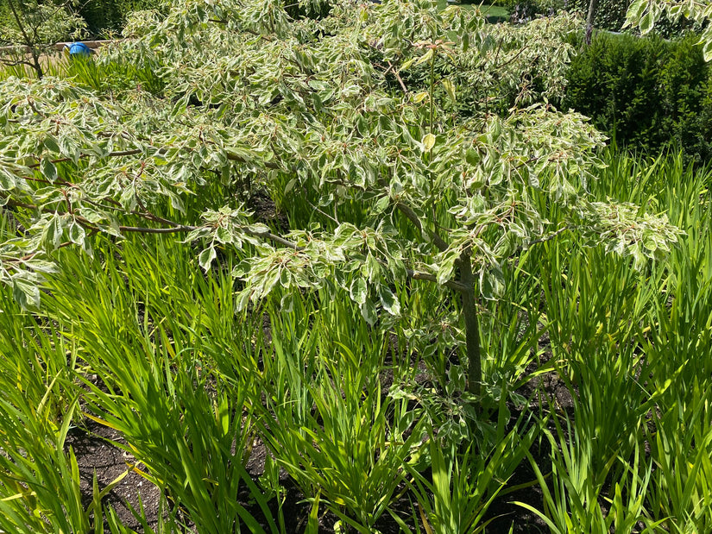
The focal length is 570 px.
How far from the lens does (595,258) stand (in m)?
2.38

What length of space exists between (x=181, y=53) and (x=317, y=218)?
3.58ft

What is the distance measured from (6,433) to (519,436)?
60.0 inches

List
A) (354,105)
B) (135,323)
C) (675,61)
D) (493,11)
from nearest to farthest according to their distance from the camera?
(354,105) → (135,323) → (675,61) → (493,11)

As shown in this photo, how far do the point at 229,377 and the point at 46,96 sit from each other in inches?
49.3

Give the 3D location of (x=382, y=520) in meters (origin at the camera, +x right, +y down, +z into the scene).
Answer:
(0.09, 0.83, 1.85)

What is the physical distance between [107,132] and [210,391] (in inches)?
41.5

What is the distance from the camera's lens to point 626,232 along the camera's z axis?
1.73 m

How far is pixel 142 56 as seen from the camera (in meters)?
3.03

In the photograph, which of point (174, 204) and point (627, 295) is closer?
point (174, 204)

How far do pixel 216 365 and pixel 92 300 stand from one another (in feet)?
1.74

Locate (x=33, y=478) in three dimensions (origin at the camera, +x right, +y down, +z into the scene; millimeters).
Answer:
(-865, 567, 1528)

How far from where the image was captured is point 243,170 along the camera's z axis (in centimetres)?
202

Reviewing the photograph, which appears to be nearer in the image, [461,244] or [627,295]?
[461,244]

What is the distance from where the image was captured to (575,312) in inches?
86.6

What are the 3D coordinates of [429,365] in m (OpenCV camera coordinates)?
(0.27, 0.36, 2.11)

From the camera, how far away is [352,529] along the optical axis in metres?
1.85

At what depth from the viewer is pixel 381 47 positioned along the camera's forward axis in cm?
255

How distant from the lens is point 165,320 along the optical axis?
8.48ft

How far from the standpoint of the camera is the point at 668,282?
2.46m

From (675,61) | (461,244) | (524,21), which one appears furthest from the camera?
(524,21)

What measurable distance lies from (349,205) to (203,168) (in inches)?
30.3

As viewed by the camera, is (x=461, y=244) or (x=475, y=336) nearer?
(x=461, y=244)
